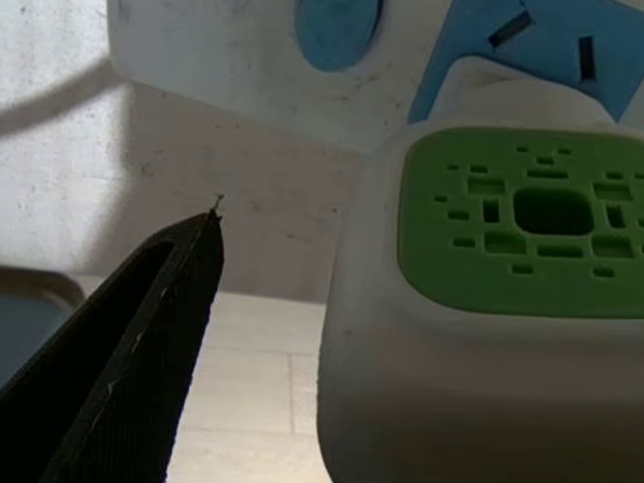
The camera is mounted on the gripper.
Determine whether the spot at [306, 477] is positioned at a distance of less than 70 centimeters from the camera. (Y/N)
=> N.
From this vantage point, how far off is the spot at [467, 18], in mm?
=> 140 millimeters.
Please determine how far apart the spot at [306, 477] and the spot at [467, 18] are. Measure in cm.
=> 139.8 centimeters.
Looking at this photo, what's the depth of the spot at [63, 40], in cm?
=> 17.8 centimeters.
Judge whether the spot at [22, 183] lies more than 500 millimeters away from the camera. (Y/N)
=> N.
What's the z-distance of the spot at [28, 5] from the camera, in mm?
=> 174 millimeters.
